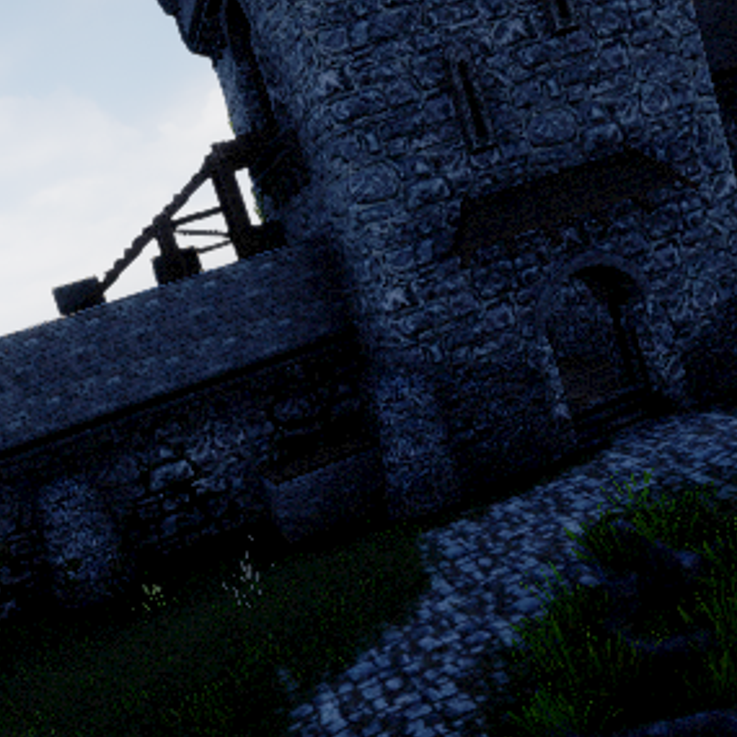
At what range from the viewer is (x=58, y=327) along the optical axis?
64.5 feet

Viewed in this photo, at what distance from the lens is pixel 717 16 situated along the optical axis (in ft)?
78.9

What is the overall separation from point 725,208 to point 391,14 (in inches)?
381

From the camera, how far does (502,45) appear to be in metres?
19.5

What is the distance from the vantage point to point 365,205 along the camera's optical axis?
18.7m

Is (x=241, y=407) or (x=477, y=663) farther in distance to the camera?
(x=241, y=407)

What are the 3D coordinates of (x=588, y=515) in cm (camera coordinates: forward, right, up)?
(1557, 405, -276)

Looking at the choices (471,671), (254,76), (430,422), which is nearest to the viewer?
(471,671)

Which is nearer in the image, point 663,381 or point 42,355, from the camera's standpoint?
point 42,355

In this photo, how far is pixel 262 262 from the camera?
21.1m

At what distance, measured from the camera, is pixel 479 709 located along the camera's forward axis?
10038 mm

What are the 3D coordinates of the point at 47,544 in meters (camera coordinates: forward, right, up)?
(19.61, -7.85, -4.29)

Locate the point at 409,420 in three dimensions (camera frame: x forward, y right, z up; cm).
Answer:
(1873, 88, -119)

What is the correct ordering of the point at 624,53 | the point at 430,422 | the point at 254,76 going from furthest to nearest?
the point at 254,76 > the point at 624,53 > the point at 430,422

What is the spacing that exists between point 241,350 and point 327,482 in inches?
161

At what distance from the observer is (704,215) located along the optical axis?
69.9 ft

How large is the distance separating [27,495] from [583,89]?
16.7 meters

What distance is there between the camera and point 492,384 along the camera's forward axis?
64.3 feet

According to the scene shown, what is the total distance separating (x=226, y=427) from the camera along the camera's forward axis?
21.5 metres

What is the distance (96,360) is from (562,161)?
39.9 ft

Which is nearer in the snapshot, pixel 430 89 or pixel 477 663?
pixel 477 663

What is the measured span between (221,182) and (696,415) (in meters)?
13.8

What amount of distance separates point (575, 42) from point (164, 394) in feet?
42.6
